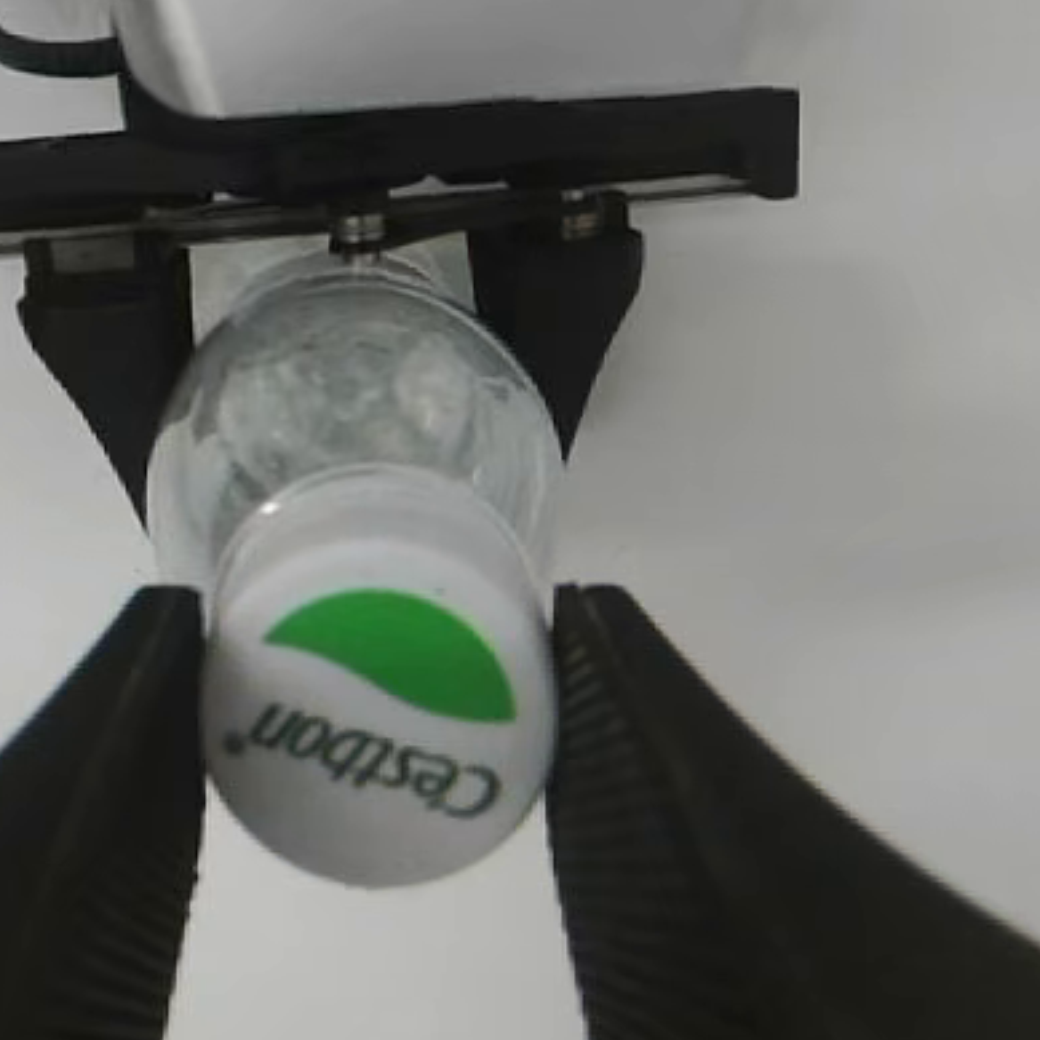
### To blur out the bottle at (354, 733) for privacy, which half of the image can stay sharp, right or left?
right

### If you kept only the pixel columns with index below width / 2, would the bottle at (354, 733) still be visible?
yes

